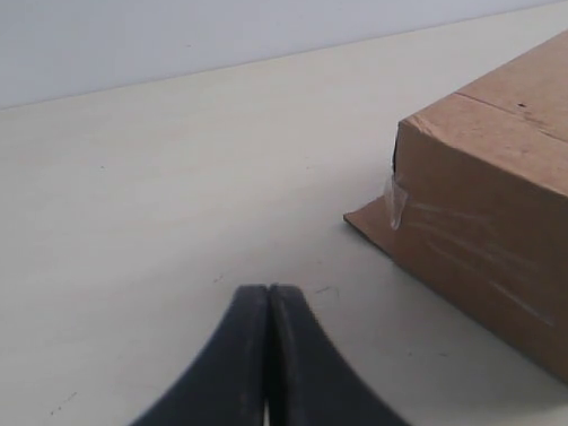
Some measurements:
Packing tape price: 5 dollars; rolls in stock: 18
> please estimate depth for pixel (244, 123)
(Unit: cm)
About 54 centimetres
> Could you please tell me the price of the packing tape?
The packing tape costs 5 dollars.
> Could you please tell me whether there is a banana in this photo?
No, there isn't.
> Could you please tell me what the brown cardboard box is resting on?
A pale tabletop.
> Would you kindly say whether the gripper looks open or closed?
The gripper appears to be closed.
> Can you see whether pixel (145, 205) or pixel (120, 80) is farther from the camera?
Pixel (120, 80)
